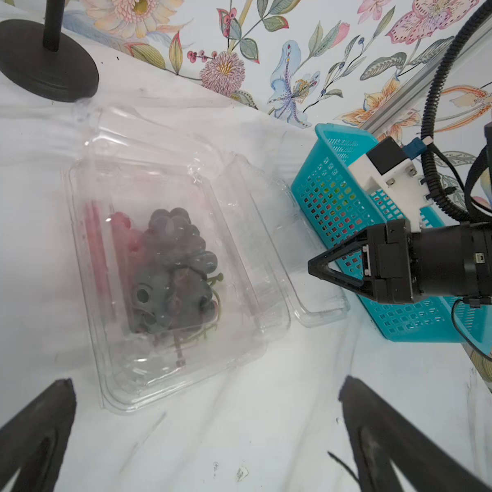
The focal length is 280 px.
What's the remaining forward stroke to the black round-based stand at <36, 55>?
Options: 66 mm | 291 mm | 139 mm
291 mm
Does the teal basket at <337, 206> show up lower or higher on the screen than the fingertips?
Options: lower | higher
higher
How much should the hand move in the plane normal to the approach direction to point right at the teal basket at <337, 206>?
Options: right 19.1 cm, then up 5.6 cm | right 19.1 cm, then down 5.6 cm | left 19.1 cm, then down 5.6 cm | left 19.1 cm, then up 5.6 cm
right 19.1 cm, then down 5.6 cm
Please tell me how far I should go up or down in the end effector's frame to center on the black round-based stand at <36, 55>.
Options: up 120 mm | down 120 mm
up 120 mm
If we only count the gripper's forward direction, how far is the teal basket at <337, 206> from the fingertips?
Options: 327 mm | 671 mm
327 mm
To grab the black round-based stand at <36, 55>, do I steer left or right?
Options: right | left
left
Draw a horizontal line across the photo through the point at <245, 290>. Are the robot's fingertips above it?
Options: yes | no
no
